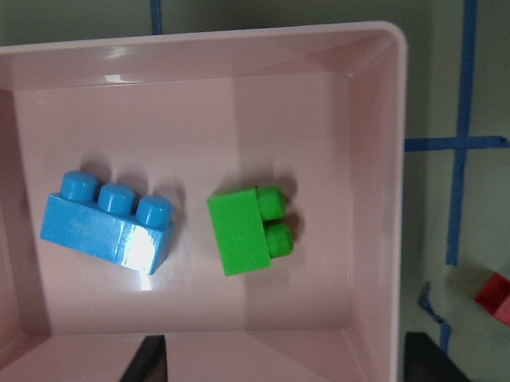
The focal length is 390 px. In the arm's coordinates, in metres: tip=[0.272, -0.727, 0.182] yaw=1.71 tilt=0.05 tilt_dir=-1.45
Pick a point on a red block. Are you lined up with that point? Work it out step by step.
Red block: pixel (500, 296)
Where the gripper would land: (278, 254)
Offset right in the picture ≈ 0.182 m
Offset up in the picture ≈ -0.042 m
Picture right, in the arm's axes = (cos(yaw), sin(yaw)) = (cos(1.71), sin(1.71)) = (-0.139, 0.990)
Picture up, in the arm's axes = (-sin(yaw), cos(yaw)) = (-0.990, -0.139)
Move = offset right × picture right + offset up × picture up = 0.182 × (-0.139, 0.990) + (-0.042) × (-0.990, -0.139) = (0.016, 0.186) m
Target = tip + move = (0.272, -0.727) + (0.016, 0.186) = (0.288, -0.541) m
Distance to move = √(0.016² + 0.186²) = 0.187 m
Lined up (within 0.02 m)? 0.187 ≥ 0.02, so no
